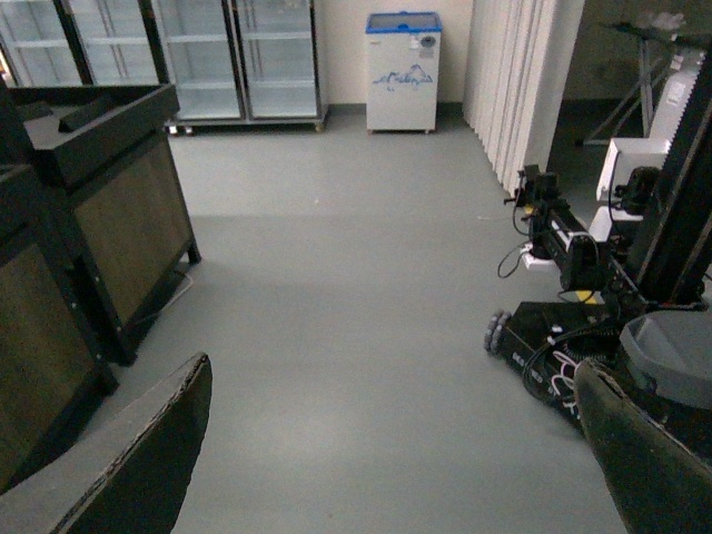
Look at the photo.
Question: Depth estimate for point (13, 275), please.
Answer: ~946 millimeters

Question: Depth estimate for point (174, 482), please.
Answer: ~83 millimeters

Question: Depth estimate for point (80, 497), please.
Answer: ~60 millimeters

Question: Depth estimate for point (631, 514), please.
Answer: ~82 millimeters

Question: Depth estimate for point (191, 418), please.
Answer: ~89 millimeters

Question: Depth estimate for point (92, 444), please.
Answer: ~70 millimeters

